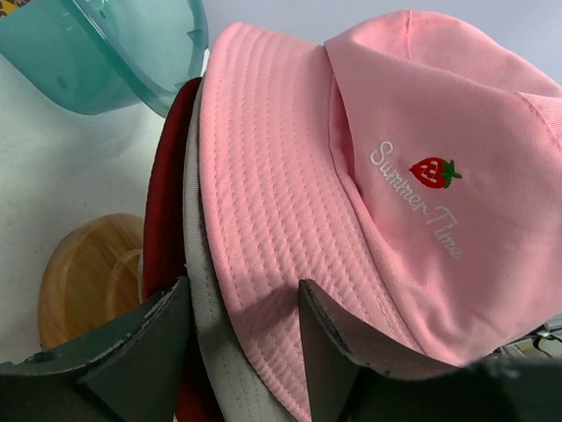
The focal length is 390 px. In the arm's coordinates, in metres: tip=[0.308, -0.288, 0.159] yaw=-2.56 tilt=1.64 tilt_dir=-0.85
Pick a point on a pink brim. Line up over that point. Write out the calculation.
Pink brim: at (271, 246)
Spot straight below the gripper: (246, 284)
Offset right in the image ~ -0.004 m
Offset up in the image ~ 0.012 m
Image right, in the arm's axes = (cos(yaw), sin(yaw)) = (cos(-2.56), sin(-2.56)) = (-0.836, -0.549)
Image up, in the arm's axes = (-sin(yaw), cos(yaw)) = (0.549, -0.836)
Move = offset right * image right + offset up * image up = -0.004 * (-0.836, -0.549) + 0.012 * (0.549, -0.836) = (0.010, -0.008) m
New position = tip + move = (0.308, -0.288) + (0.010, -0.008) = (0.318, -0.296) m
Distance to move = sqrt(0.010**2 + (-0.008)**2) = 0.013 m
Lined up to begin with (within 0.02 m)? 0.013 < 0.02, so yes
